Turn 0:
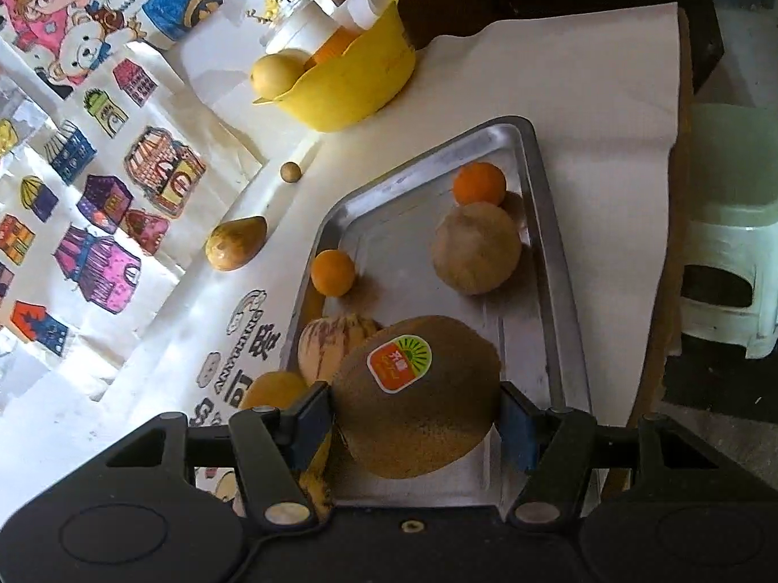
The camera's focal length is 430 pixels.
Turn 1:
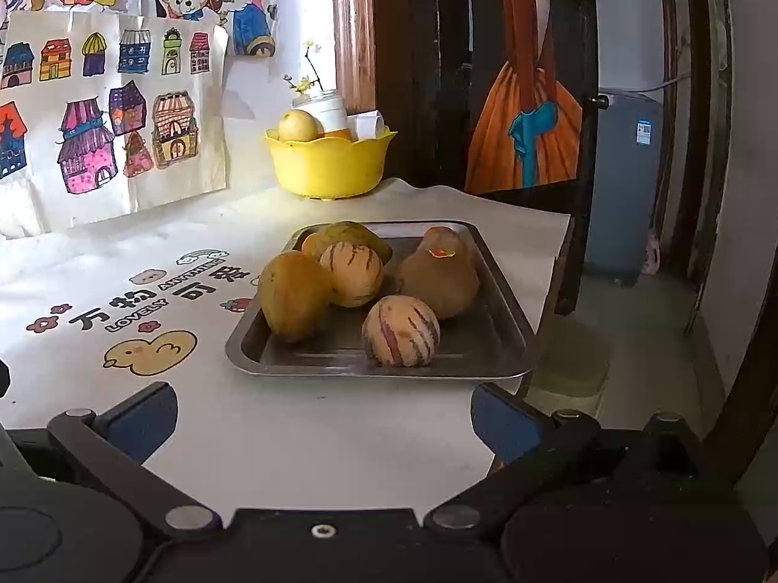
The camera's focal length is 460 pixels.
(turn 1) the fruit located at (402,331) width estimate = 0.046 metres.
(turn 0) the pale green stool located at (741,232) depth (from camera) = 0.431 metres.
